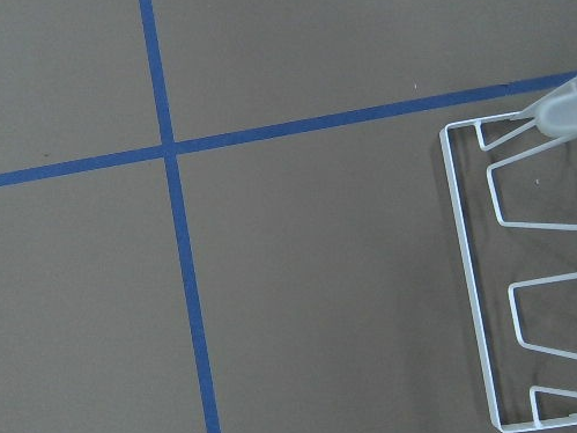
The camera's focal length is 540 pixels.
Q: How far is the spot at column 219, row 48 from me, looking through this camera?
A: About 430 mm.
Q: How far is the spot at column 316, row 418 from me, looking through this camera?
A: About 406 mm.
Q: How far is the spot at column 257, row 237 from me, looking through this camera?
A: About 417 mm.
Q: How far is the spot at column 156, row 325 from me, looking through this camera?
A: About 411 mm.
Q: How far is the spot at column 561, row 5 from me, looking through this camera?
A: About 435 mm.
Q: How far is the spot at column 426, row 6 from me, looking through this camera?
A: About 434 mm.
